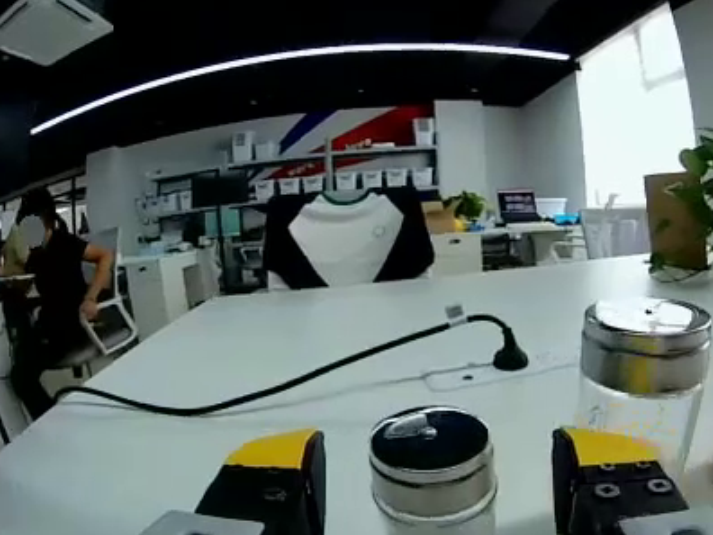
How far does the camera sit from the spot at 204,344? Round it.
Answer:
0.6m.
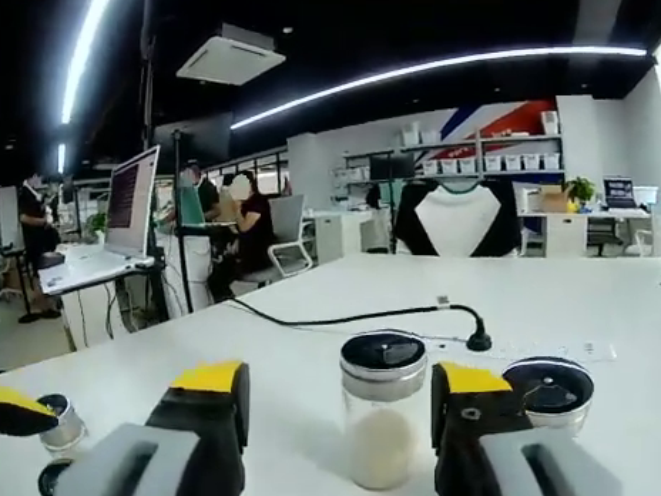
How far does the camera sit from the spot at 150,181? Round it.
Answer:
0.5m.
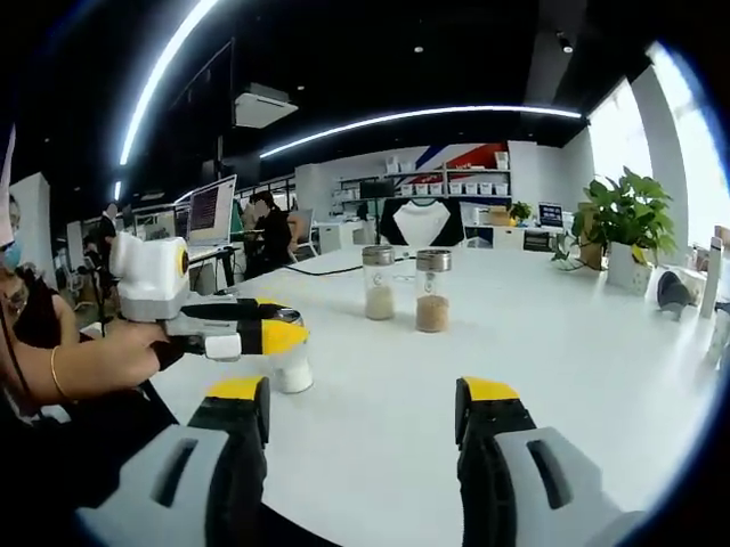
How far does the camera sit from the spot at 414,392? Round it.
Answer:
0.2m.
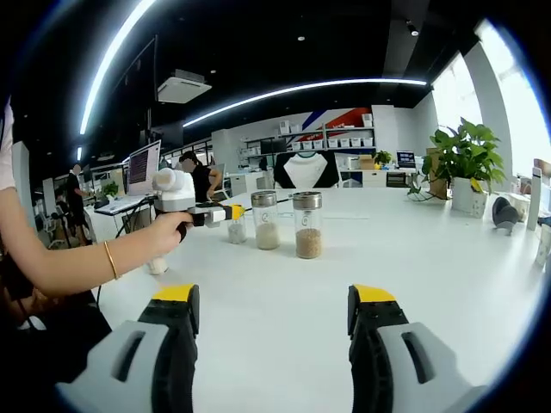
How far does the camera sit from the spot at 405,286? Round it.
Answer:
0.2m.
